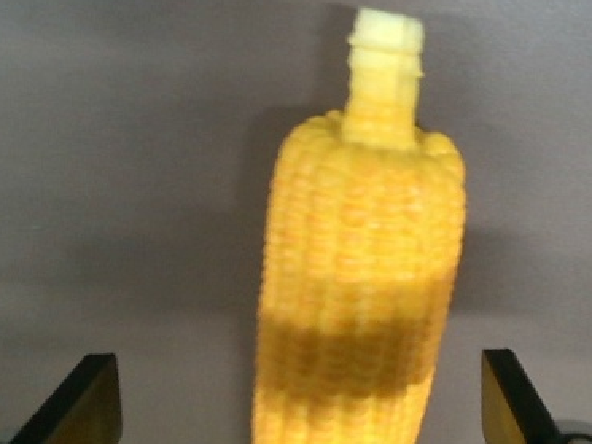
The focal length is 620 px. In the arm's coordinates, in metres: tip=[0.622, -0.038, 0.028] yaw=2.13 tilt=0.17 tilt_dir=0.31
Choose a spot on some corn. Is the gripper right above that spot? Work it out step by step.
Corn: at (368, 199)
Spot straight below the gripper: (302, 358)
Error right in the image ≈ 0.017 m
Error up in the image ≈ 0.048 m
Image right, in the arm's axes = (cos(yaw), sin(yaw)) = (cos(2.13), sin(2.13)) = (-0.531, 0.848)
Image up, in the arm's axes = (-sin(yaw), cos(yaw)) = (-0.848, -0.531)
Move = error right * image right + error up * image up = 0.017 * (-0.531, 0.848) + 0.048 * (-0.848, -0.531) = (-0.050, -0.011) m
Target = tip + move = (0.622, -0.038) + (-0.050, -0.011) = (0.572, -0.049) m
Length of the move = sqrt((-0.050)^2 + (-0.011)^2) = 0.051 m
Lined up (within 0.02 m)? 0.051 >= 0.02, so no
